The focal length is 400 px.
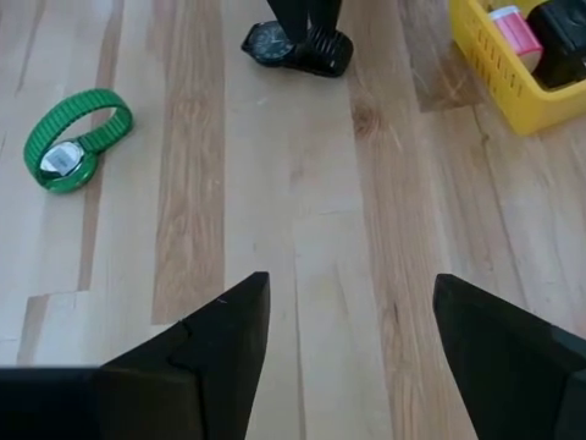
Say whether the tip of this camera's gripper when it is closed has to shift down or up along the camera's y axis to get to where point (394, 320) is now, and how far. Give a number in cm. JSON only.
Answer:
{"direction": "down", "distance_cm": 3.5}

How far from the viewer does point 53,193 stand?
0.290 metres

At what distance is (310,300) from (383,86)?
0.149 meters

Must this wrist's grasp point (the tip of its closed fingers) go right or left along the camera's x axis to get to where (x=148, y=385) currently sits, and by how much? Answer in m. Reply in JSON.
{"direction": "left", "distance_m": 0.033}

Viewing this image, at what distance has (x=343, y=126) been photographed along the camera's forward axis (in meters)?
0.259

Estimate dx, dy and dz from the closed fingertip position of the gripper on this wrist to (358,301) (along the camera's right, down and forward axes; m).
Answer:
(0.020, 0.026, 0.111)

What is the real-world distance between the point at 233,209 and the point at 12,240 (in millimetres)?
160

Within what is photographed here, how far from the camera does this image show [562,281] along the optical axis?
20.0cm

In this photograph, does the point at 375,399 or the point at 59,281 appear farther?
the point at 59,281

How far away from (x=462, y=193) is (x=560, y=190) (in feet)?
0.176

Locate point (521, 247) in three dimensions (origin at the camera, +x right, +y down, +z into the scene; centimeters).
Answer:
(12.5, 1.5, 21.0)

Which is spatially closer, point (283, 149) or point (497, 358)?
point (497, 358)

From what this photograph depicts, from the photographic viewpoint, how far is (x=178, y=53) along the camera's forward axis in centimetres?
31.2

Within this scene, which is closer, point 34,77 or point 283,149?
point 283,149

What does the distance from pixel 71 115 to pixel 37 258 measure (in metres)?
0.098

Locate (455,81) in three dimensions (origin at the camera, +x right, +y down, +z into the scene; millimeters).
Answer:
(106, -90, 252)

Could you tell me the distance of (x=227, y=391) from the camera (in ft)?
0.242

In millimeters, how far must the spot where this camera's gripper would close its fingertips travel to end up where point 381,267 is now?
120

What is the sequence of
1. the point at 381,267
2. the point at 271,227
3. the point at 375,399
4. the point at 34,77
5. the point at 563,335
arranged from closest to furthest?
the point at 563,335 → the point at 375,399 → the point at 381,267 → the point at 271,227 → the point at 34,77

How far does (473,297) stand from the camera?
0.086 m

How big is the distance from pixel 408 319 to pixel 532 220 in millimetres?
89

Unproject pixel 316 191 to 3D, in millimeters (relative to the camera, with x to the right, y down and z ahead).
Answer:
(15, -18, 247)

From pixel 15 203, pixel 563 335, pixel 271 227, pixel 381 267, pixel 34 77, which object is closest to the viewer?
pixel 563 335

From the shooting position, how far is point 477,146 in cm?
23.5

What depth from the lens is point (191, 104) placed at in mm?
292

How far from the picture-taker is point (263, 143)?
26.7 cm

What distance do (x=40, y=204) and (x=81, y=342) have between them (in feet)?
0.353
